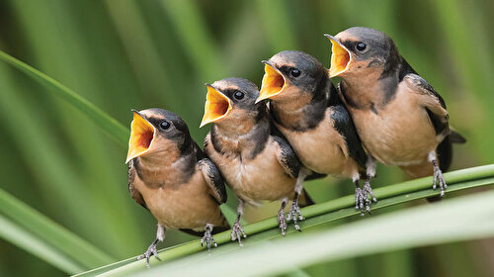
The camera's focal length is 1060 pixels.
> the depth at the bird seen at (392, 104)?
0.539 m.
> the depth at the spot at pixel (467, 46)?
0.564 m.
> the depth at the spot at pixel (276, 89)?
0.533 m.
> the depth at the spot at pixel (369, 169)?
0.559 m.
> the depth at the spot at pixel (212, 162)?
0.553 m.
